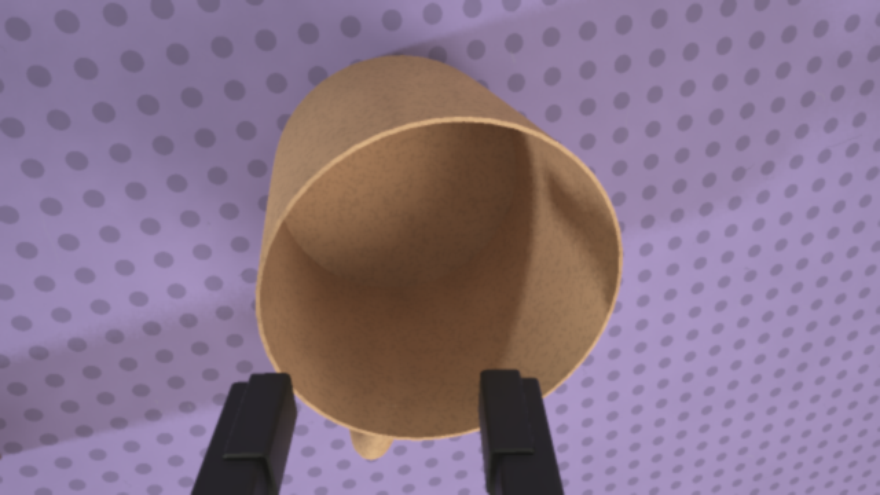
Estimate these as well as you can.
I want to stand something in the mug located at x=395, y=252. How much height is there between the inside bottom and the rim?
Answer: Roughly 8.7 centimetres.
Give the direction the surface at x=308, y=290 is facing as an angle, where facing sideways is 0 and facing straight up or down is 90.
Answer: Roughly 1 degree.
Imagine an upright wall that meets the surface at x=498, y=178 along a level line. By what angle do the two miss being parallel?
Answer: Roughly 90 degrees.
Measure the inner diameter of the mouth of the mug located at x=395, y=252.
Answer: Roughly 9.7 centimetres.
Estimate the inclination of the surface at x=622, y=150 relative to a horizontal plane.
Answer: Roughly 0 degrees.
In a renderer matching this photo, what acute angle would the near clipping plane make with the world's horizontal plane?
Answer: Roughly 30 degrees.
